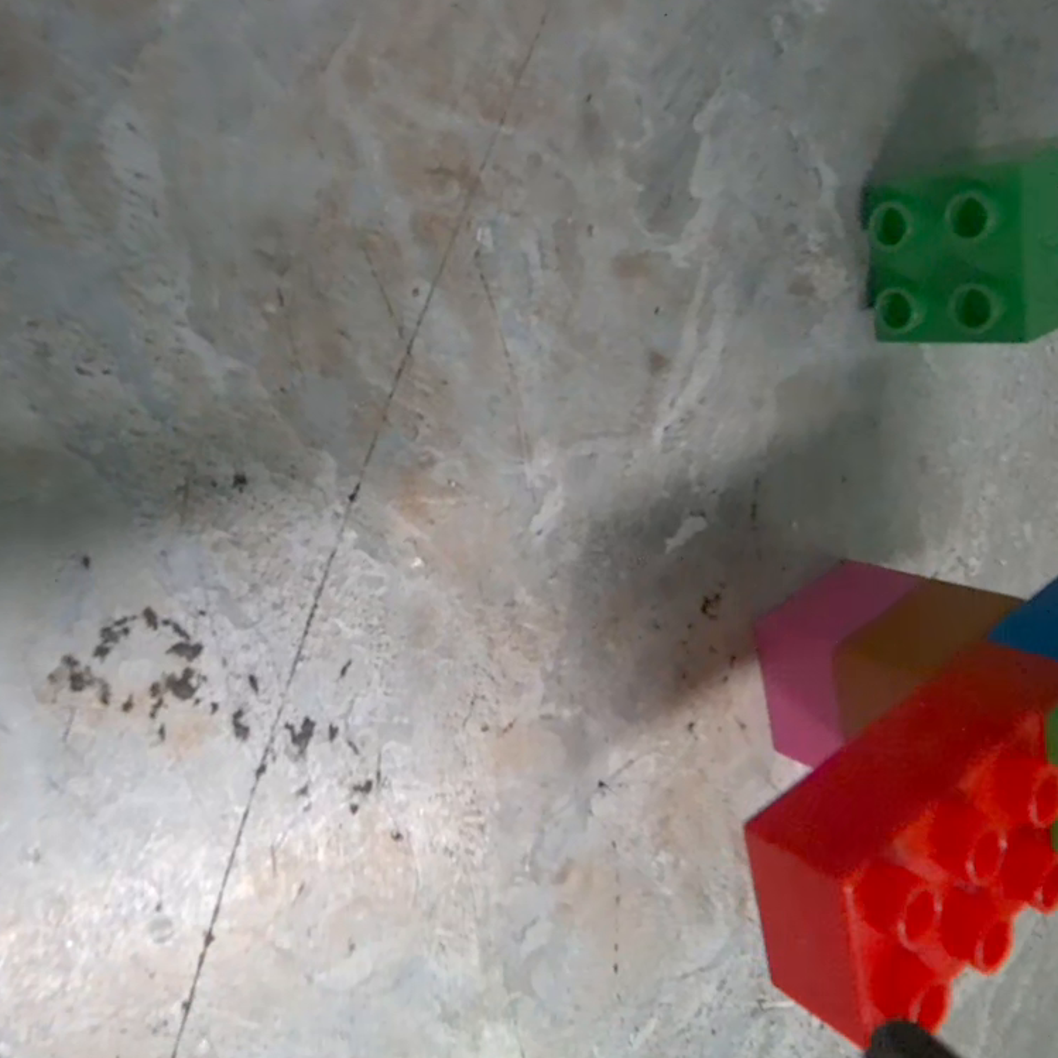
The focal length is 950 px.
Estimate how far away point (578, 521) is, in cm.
17.6
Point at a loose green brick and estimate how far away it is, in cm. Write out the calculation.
Pixel: (995, 233)
Edge pixels: (987, 160), (1028, 340)
Size in the image = sqrt((1028 - 987)^2 + (340 - 160)^2) = 185 px
Physical size ≈ 3.3 cm
Distance from the camera = focal length * physical size / size in the image = 950 * 3.3 / 185 = 16.9 cm
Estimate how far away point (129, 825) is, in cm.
14.3
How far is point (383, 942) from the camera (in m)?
0.169
